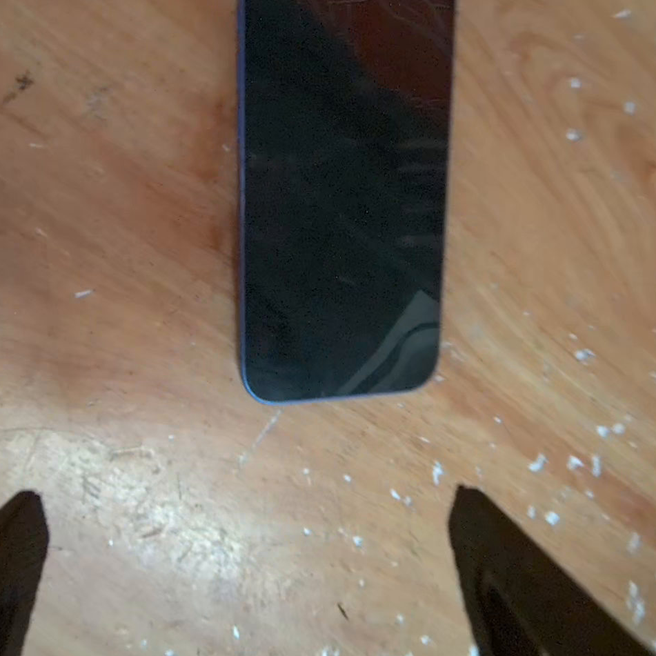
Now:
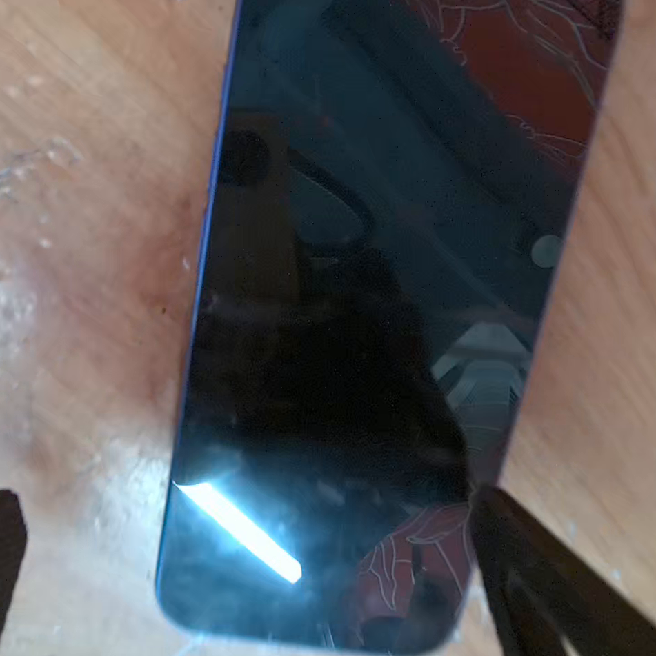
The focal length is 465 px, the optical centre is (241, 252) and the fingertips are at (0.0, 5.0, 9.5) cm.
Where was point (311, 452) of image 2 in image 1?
[329, 256]
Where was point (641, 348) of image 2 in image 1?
[510, 160]
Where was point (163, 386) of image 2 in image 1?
[222, 237]
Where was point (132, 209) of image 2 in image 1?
[184, 114]
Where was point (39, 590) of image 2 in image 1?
[155, 409]
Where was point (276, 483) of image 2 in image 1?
[310, 282]
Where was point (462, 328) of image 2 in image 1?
[405, 154]
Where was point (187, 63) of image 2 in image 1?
[207, 13]
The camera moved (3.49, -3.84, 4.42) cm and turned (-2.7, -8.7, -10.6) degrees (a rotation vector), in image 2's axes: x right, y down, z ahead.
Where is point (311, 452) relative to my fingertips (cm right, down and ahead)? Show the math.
In image 1: (329, 256)
Lens distortion: small
Corrected for the turn = (329, 256) rotated by (2.7, 8.7, 10.6) degrees = (404, 257)
Parallax in y = 257 - 452 = -195 px
Pixels from centre = 257 - 252 = 5 px
Depth = (focal length * move down - pixels from centre * move ahead) / parallax = (465 * (-3.84) - 5 * 4.42) / (-195) = (-1785.6 - 22.1) / (-195) = -1807.7 / (-195) = 9.3 cm
Right of the camera ~ 1.4 cm
Down from the camera ~ 3.7 cm
Offset = (right, down, depth) - fingertips = (1.4, 3.7, 9.3) - (0.0, 5.0, 9.5) = (1.4, -1.3, -0.2) cm
Between the fingers? maybe
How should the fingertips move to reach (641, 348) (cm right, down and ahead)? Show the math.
In image 1: (510, 160)
Lens distortion: small, but non-square pixels can throw off triangulation
Estimated depth ~ 10.4 cm
Right of the camera ~ 9.0 cm
Down from the camera ~ 2.0 cm
Offset = (right, down, depth) - fingertips = (9.0, 2.0, 10.4) - (0.0, 5.0, 9.5) = (9.0, -3.0, 0.9) cm
Between the fingers? no
